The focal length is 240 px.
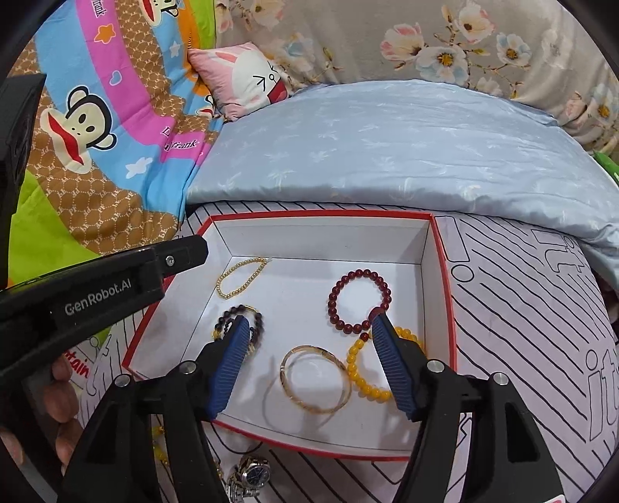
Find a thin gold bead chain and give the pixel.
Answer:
[240, 277]

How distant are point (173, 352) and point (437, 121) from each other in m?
0.64

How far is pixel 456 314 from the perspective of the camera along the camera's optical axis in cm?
18.3

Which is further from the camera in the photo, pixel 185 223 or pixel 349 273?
pixel 185 223

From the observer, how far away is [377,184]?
284mm

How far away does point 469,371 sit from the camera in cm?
14.7

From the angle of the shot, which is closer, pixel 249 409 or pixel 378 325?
pixel 378 325

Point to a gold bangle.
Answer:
(315,379)

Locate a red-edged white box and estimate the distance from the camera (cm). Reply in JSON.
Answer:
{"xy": [426, 248], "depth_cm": 20.5}

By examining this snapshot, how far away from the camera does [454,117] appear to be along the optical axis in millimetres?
461

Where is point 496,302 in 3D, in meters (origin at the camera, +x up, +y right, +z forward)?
(-0.041, 0.179, 0.178)

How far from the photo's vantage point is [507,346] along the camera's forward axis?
148 millimetres

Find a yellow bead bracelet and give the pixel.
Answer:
(364, 372)

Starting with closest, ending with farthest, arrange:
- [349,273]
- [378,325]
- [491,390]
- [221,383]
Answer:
1. [491,390]
2. [221,383]
3. [378,325]
4. [349,273]

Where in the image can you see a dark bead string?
(255,329)

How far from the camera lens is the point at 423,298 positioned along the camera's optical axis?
204 mm

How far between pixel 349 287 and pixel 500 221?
0.755 feet

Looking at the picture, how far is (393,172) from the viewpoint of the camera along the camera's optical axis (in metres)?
0.29

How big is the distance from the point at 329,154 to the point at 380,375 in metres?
0.32

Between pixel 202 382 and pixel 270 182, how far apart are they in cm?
30.4

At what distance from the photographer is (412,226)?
0.649 ft

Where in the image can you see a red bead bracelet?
[358, 302]

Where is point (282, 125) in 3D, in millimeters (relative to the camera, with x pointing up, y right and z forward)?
(326, -68, 515)
